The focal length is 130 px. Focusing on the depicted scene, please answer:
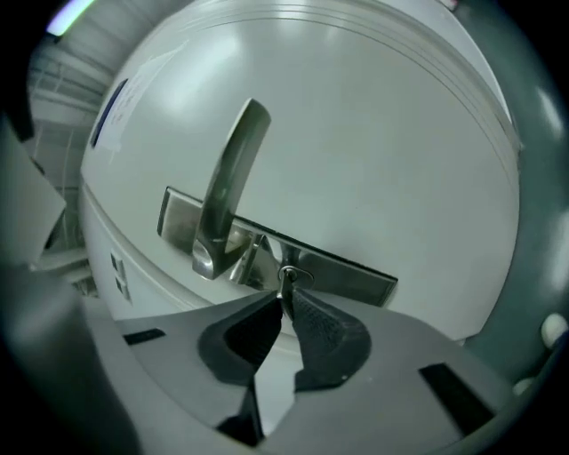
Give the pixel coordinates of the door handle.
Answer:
(233, 169)

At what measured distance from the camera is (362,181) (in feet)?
0.455

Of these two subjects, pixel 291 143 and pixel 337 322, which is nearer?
pixel 337 322

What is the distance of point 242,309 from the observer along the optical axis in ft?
0.227

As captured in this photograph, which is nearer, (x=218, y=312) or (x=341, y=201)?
(x=218, y=312)

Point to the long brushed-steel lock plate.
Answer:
[356,271]

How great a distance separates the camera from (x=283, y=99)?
133 millimetres

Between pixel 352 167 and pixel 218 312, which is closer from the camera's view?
pixel 218 312

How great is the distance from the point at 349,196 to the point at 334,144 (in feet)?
0.208

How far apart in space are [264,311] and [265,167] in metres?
0.140

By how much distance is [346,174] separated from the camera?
13.9 cm

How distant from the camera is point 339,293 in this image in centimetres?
15.5

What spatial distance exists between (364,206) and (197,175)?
21.0 centimetres

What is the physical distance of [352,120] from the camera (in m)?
0.131

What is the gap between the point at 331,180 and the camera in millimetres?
141

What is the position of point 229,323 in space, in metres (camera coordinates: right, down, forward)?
(-0.028, 0.049, 0.055)

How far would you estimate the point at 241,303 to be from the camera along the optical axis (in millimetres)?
76

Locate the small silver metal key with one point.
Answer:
[287,276]

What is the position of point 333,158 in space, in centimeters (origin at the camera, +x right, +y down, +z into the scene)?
(5.5, -7.6, 13.8)

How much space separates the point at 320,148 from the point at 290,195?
6.4cm
